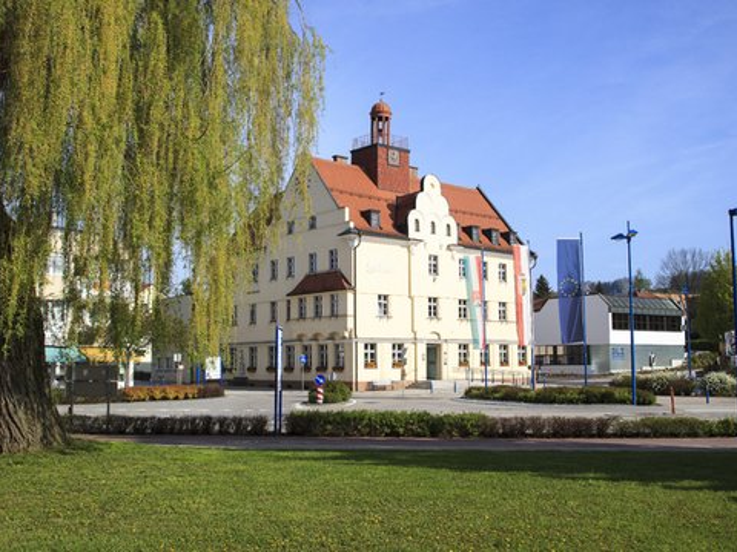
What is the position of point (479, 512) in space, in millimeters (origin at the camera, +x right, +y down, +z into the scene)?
(1181, 2516, 8694)

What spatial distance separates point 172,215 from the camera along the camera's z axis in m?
12.0

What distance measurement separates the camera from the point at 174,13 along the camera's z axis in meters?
12.4

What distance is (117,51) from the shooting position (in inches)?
447

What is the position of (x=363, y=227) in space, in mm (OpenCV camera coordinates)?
(-342, -3124, 53074)

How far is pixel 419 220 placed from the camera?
55.5 meters

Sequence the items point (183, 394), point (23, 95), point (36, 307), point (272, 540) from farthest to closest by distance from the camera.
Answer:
point (183, 394)
point (36, 307)
point (23, 95)
point (272, 540)

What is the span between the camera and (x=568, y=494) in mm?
9918

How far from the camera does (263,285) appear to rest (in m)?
60.1

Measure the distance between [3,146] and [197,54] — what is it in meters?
3.25

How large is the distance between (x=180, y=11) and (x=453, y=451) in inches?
358

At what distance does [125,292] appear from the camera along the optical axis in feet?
40.7

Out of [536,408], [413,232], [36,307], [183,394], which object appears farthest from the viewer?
[413,232]

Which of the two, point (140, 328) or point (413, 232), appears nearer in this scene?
point (140, 328)

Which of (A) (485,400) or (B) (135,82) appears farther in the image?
(A) (485,400)

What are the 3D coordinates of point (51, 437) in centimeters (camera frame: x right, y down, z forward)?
(-522, 267, 1361)

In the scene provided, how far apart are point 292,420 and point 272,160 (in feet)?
31.0

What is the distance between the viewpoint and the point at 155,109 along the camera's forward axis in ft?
38.6

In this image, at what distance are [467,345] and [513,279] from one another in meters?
7.27

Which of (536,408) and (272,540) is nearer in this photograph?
(272,540)

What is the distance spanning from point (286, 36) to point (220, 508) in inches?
325

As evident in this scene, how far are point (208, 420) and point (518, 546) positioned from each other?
1483cm

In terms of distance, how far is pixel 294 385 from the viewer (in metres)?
54.5
